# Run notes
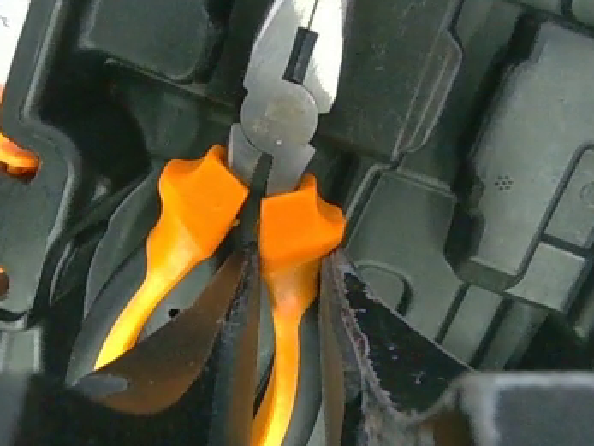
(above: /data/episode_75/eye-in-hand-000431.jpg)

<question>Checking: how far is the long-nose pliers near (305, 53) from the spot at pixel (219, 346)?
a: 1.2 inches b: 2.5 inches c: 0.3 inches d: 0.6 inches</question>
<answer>b: 2.5 inches</answer>
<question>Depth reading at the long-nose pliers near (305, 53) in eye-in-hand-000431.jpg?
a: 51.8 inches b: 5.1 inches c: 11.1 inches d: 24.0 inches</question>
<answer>b: 5.1 inches</answer>
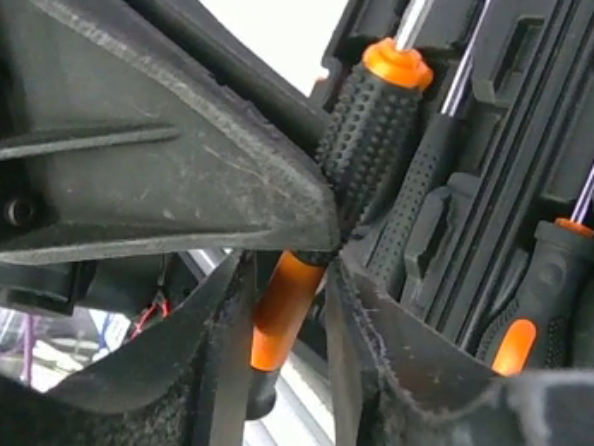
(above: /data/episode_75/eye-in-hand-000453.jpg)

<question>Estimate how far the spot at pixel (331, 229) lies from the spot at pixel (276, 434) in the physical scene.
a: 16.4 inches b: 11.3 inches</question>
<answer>b: 11.3 inches</answer>
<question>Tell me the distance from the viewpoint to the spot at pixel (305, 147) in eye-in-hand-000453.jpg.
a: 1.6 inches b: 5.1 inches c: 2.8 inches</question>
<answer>b: 5.1 inches</answer>
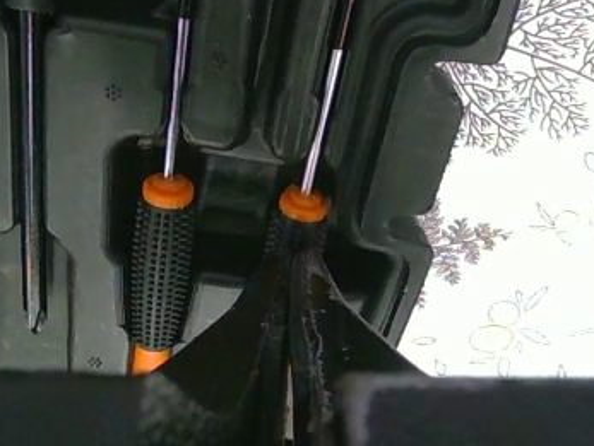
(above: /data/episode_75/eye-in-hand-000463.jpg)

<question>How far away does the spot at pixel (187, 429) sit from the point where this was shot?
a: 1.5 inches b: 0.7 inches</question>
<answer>a: 1.5 inches</answer>
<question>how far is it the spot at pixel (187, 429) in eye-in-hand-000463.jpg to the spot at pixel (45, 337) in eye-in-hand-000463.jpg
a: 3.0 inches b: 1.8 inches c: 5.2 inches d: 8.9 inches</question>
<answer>c: 5.2 inches</answer>
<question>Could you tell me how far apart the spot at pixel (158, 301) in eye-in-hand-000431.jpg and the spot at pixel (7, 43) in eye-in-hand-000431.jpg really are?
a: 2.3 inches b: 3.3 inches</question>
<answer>b: 3.3 inches</answer>
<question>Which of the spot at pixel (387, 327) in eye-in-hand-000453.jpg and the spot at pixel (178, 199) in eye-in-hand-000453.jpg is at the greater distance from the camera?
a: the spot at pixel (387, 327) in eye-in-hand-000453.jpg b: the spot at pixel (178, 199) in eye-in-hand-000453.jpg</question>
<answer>b: the spot at pixel (178, 199) in eye-in-hand-000453.jpg</answer>
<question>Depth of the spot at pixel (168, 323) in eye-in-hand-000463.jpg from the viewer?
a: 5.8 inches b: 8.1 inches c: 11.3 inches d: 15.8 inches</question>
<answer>a: 5.8 inches</answer>
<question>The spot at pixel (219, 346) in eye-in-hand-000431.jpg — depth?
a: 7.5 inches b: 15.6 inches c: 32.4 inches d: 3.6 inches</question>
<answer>d: 3.6 inches</answer>
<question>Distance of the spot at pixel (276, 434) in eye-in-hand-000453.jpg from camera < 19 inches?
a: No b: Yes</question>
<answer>b: Yes</answer>
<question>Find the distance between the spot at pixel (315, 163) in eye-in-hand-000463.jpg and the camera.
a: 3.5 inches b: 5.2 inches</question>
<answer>b: 5.2 inches</answer>
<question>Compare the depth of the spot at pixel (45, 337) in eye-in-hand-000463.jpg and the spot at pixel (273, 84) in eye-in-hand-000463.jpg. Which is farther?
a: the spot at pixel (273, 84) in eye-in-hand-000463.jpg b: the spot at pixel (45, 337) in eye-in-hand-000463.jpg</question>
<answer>b: the spot at pixel (45, 337) in eye-in-hand-000463.jpg</answer>
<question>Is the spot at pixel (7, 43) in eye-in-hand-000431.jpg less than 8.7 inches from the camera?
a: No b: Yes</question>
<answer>b: Yes</answer>
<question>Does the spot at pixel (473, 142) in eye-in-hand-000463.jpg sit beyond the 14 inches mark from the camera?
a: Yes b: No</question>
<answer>b: No</answer>
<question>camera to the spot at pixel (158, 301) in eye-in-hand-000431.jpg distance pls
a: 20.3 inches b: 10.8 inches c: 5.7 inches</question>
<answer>c: 5.7 inches</answer>
